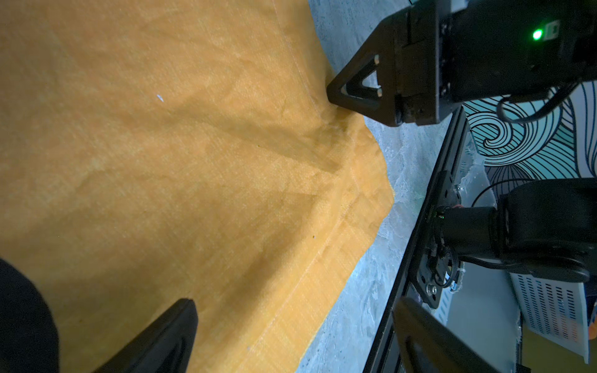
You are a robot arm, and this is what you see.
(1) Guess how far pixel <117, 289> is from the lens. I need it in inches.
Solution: 4 inches
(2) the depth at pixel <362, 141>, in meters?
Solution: 0.23 meters
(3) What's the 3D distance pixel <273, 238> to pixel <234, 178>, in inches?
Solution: 2 inches
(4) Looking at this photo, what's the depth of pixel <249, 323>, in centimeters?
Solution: 14 centimeters
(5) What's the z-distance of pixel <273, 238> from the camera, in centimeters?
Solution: 15 centimeters
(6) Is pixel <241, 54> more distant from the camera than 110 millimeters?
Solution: Yes
